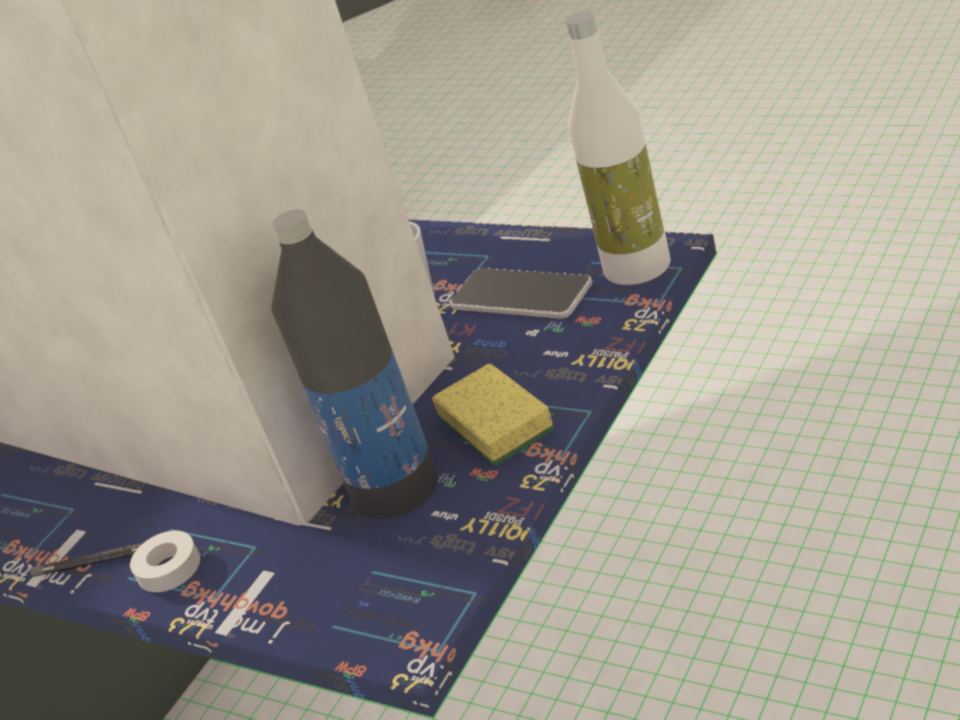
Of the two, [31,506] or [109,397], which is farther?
[31,506]

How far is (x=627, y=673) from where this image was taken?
2104mm

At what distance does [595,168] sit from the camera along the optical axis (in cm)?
144.9

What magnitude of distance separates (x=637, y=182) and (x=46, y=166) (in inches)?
23.76

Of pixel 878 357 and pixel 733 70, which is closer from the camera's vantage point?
pixel 878 357

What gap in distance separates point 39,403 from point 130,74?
518 millimetres

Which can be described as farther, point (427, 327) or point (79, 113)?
point (427, 327)

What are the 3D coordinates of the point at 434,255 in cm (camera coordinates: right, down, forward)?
(-5.6, -12.8, 169.1)

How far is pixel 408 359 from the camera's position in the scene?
1.438m

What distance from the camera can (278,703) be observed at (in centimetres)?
224.1

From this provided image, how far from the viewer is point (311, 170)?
127.7 cm

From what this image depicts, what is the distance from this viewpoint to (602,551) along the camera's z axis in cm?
232.7

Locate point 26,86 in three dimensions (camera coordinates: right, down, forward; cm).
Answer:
(-37.0, -22.3, 112.9)

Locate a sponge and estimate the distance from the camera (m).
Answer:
[493, 414], 1.354 m

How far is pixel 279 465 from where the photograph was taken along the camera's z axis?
4.260 ft

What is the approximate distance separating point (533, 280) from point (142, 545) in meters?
0.524

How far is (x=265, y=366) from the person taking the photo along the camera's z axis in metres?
1.263

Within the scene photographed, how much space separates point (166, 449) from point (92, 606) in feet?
0.558
